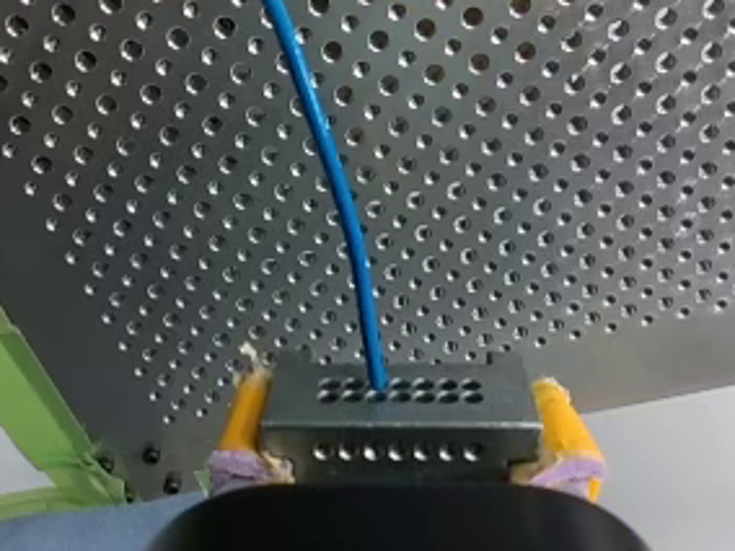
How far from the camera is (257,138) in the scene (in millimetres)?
353

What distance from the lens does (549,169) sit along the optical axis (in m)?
0.370

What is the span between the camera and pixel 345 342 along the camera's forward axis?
0.431 metres

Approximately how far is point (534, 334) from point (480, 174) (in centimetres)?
11.0

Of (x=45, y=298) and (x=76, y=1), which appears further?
(x=45, y=298)

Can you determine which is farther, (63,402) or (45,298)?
(63,402)

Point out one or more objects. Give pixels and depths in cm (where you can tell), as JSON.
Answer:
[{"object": "boxy grey connector", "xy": [399, 425]}, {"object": "perforated metal desk", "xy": [643, 148], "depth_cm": 36.5}]

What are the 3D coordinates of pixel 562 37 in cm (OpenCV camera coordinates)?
(8.3, -10.1, 33.2)

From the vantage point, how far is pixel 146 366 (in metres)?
0.434

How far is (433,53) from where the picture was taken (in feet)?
1.094

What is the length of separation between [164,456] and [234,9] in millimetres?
279

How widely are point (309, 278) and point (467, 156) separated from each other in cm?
10.3

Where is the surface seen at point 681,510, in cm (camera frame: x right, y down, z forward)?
(22.2, 16.6, 54.4)

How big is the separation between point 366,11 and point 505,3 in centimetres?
5.8

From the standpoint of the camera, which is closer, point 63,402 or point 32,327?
point 32,327

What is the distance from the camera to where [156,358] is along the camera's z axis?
0.430 metres

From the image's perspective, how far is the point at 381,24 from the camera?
0.325 metres

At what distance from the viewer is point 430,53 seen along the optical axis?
333 mm
